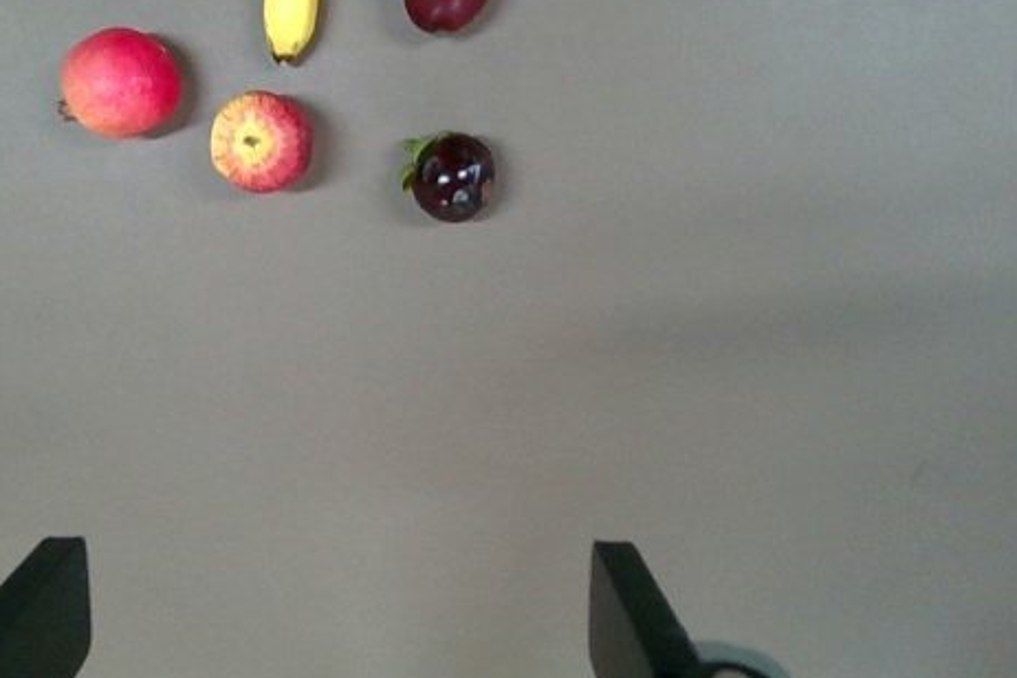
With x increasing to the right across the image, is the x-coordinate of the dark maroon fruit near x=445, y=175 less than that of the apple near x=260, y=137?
No

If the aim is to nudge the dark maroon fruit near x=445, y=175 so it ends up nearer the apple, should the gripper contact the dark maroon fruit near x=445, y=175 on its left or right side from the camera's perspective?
Right

